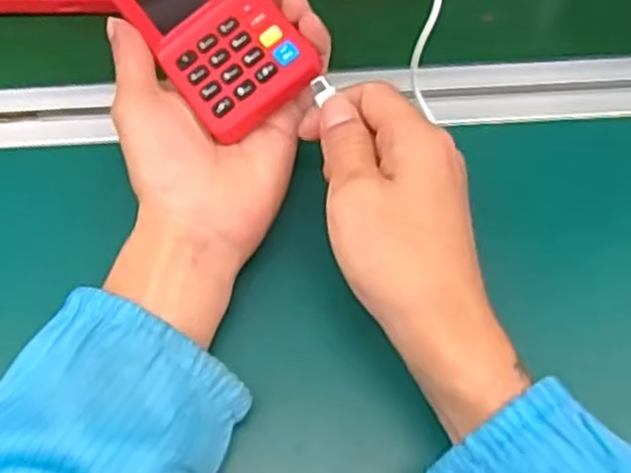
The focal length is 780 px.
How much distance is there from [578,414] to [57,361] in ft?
0.740

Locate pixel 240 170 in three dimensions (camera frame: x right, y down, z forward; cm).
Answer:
(-4.0, -3.5, 39.7)

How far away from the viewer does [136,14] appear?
0.431m

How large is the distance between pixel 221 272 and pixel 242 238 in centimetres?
2.0

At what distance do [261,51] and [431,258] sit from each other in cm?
14.5

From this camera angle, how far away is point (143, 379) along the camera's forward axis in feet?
1.140

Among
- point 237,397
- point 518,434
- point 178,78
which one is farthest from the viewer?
point 178,78

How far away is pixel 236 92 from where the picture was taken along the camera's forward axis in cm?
39.9

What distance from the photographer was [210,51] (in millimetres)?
407

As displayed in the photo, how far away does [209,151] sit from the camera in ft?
1.305

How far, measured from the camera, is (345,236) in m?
0.350

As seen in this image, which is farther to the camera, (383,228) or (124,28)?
(124,28)

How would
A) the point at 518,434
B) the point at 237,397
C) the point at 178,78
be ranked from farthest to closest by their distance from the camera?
the point at 178,78 → the point at 237,397 → the point at 518,434

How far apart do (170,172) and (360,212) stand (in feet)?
0.333

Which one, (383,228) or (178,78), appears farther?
(178,78)

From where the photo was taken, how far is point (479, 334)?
338 mm

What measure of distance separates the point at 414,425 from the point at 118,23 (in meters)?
0.262

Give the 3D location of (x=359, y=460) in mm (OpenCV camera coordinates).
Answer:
(18, 105, 393)

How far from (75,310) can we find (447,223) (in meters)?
0.178

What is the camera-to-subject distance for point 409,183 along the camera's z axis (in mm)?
344

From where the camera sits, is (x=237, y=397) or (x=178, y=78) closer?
(x=237, y=397)

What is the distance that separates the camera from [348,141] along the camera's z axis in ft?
1.228

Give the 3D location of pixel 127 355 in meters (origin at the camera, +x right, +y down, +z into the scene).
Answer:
(-0.085, 0.052, 0.351)
